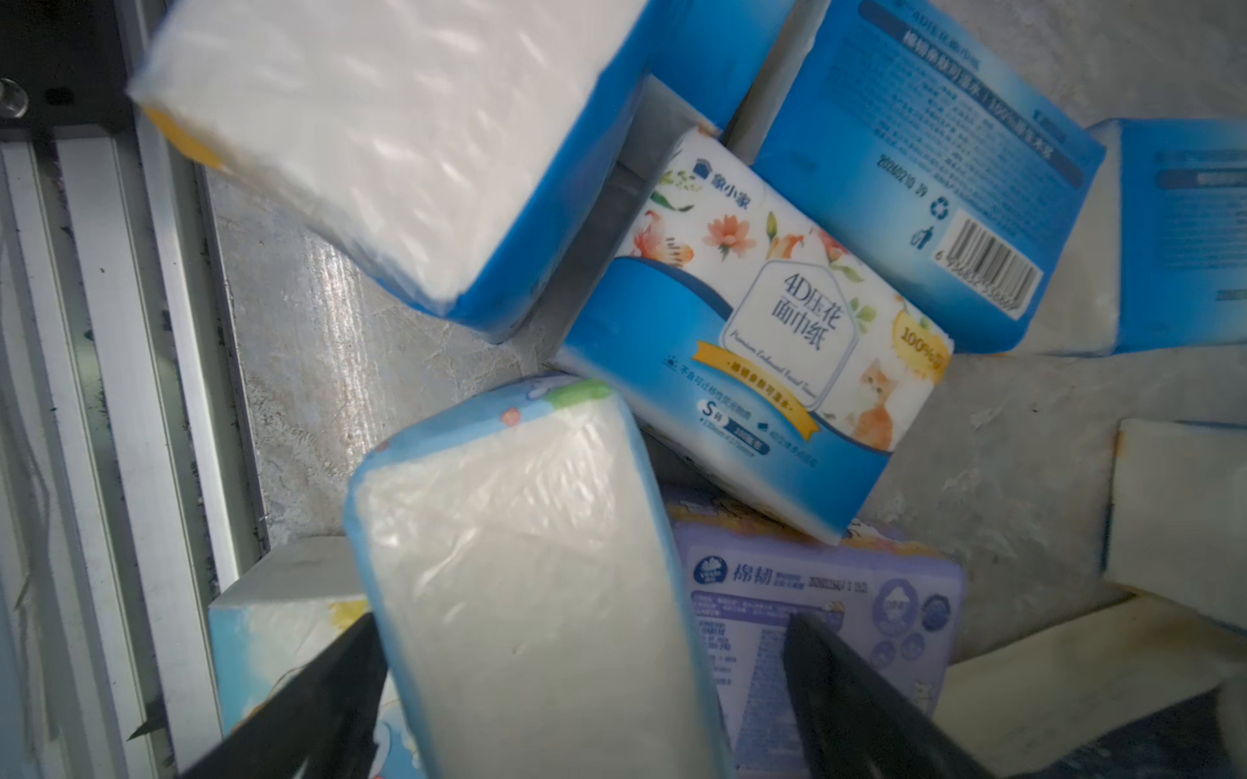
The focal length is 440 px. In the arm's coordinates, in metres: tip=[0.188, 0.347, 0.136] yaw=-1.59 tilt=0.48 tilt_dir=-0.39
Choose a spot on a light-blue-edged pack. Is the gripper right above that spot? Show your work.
Light-blue-edged pack: pixel (540, 592)
Spot straight below the gripper: (599, 638)
Gap right in the picture ≈ -0.014 m
Gap up in the picture ≈ 0.018 m
Picture right, in the arm's axes = (cos(yaw), sin(yaw)) = (cos(-1.59), sin(-1.59)) = (-0.019, -1.000)
Picture up, in the arm's axes = (-sin(yaw), cos(yaw)) = (1.000, -0.019)
Move = gap right × picture right + gap up × picture up = -0.014 × (-0.019, -1.000) + 0.018 × (1.000, -0.019) = (0.018, 0.014) m
Goal = tip + move = (0.188, 0.347) + (0.018, 0.014) = (0.206, 0.361) m
Length of the move = √(0.018² + 0.014²) = 0.023 m
Lined up (within 0.02 m)? 0.023 ≥ 0.02, so no
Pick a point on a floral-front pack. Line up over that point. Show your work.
Floral-front pack: pixel (755, 322)
Spot straight below the gripper: (599, 638)
Gap right in the picture ≈ 0.063 m
Gap up in the picture ≈ 0.071 m
Picture right, in the arm's axes = (cos(yaw), sin(yaw)) = (cos(-1.59), sin(-1.59)) = (-0.019, -1.000)
Picture up, in the arm's axes = (-sin(yaw), cos(yaw)) = (1.000, -0.019)
Move = gap right × picture right + gap up × picture up = 0.063 × (-0.019, -1.000) + 0.071 × (1.000, -0.019) = (0.070, -0.064) m
Goal = tip + move = (0.188, 0.347) + (0.070, -0.064) = (0.258, 0.283) m
Length of the move = √(0.070² + (-0.064)²) = 0.095 m
Lined up before moving (within 0.02 m)? 0.095 ≥ 0.02, so no
